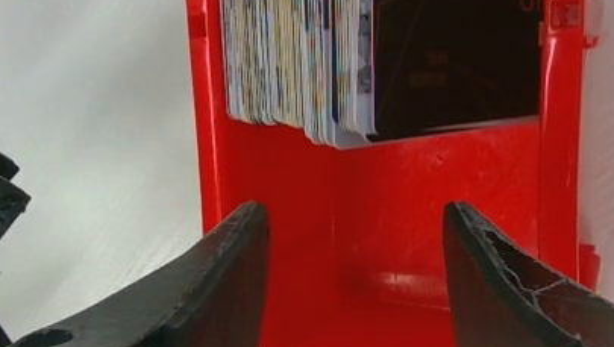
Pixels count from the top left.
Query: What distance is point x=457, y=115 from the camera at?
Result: 20.2 cm.
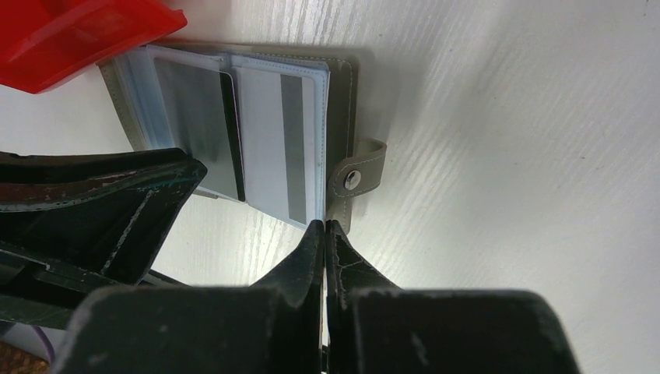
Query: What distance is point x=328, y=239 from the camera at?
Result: 11.7 cm.
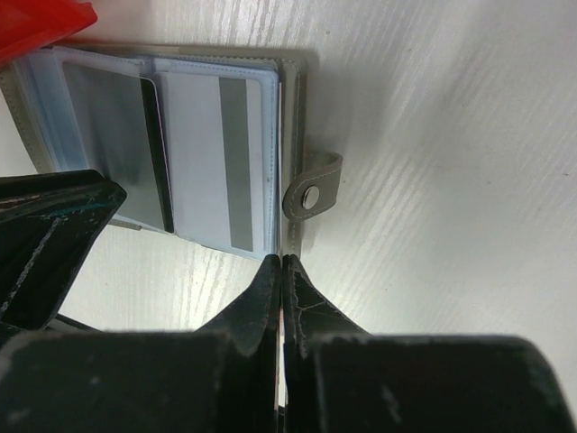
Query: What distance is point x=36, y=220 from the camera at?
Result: 16.7 cm.
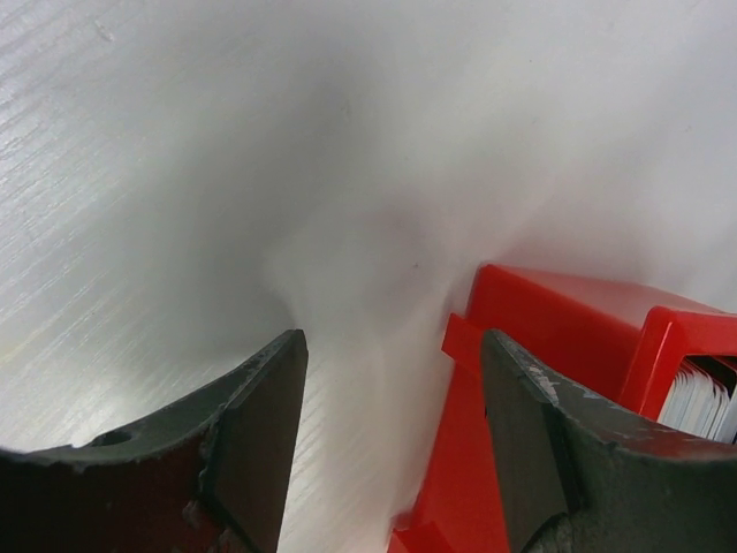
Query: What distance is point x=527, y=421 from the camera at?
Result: 9.5 cm.
